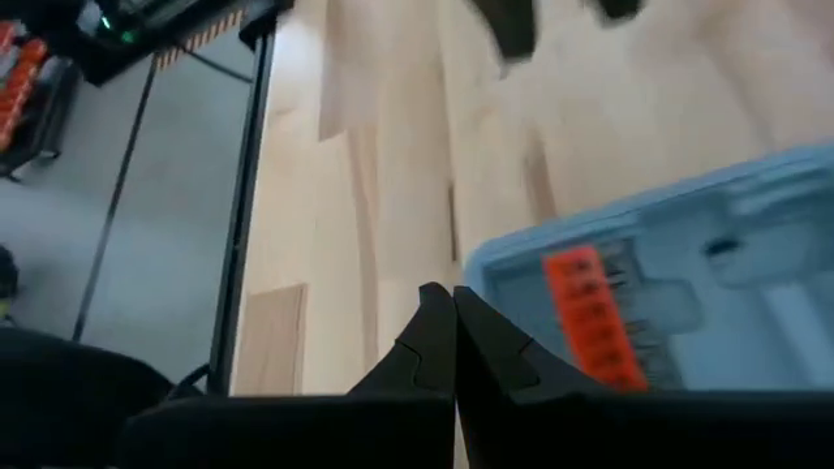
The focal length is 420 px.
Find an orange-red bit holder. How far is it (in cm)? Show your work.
Position in the image: (575, 271)
Edge pixels: (566, 334), (617, 315)
Size in pixels = sqrt((617 - 566)^2 + (334 - 315)^2) = 54 px
True size ≈ 1.7 cm
Distance from the camera = focal length * true size / size in pixels = 420 * 1.7 / 54 = 13.2 cm
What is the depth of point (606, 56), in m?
0.190
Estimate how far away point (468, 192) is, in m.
0.200
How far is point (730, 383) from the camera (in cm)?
12.2
